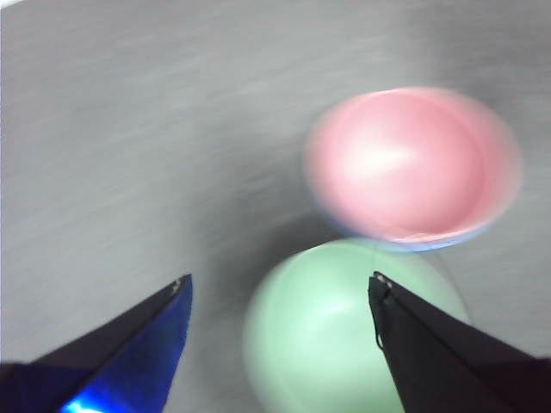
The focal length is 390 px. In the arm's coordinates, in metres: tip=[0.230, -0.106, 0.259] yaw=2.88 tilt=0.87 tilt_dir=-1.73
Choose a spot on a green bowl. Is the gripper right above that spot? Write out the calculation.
Green bowl: pixel (345, 327)
Where the gripper would land: (316, 366)
Offset right in the image ≈ 0.027 m
Offset up in the image ≈ 0.032 m
Image right, in the arm's axes = (cos(yaw), sin(yaw)) = (cos(2.88), sin(2.88)) = (-0.966, 0.259)
Image up, in the arm's axes = (-sin(yaw), cos(yaw)) = (-0.259, -0.966)
Move = offset right × image right + offset up × image up = 0.027 × (-0.966, 0.259) + 0.032 × (-0.259, -0.966) = (-0.034, -0.024) m
New position = tip + move = (0.230, -0.106) + (-0.034, -0.024) = (0.196, -0.130) m
Distance to move = √((-0.034)² + (-0.024)²) = 0.042 m
Lined up (within 0.02 m)? 0.042 ≥ 0.02, so no
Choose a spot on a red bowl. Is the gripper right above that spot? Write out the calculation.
Red bowl: pixel (414, 163)
Where the gripper would land: (316, 366)
Offset right in the image ≈ 0.108 m
Offset up in the image ≈ 0.186 m
Image right, in the arm's axes = (cos(yaw), sin(yaw)) = (cos(2.88), sin(2.88)) = (-0.966, 0.259)
Image up, in the arm's axes = (-sin(yaw), cos(yaw)) = (-0.259, -0.966)
Move = offset right × image right + offset up × image up = 0.108 × (-0.966, 0.259) + 0.186 × (-0.259, -0.966) = (-0.153, -0.152) m
New position = tip + move = (0.230, -0.106) + (-0.153, -0.152) = (0.077, -0.258) m
Distance to move = √((-0.153)² + (-0.152)²) = 0.216 m
Lined up (within 0.02 m)? 0.216 ≥ 0.02, so no
